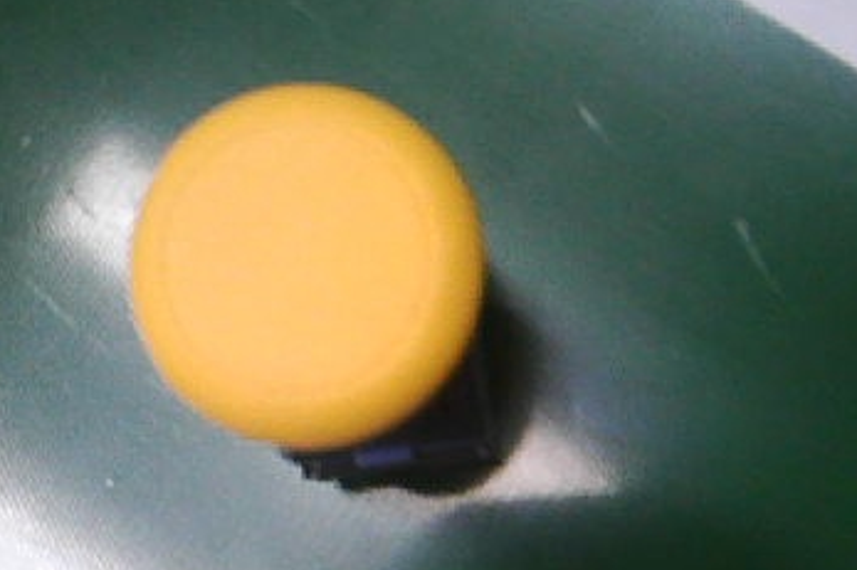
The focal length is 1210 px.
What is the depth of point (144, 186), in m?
0.207
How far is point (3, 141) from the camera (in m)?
0.209
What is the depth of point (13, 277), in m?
0.206
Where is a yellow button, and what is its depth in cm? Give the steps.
Location: (307, 238)
Edges: (308, 85), (308, 447)
Apparent size = 447 − 85 = 362 px
Real size ≈ 3.9 cm
Depth = focal length × real size / apparent size = 1210 × 3.9 / 362 = 13.0 cm
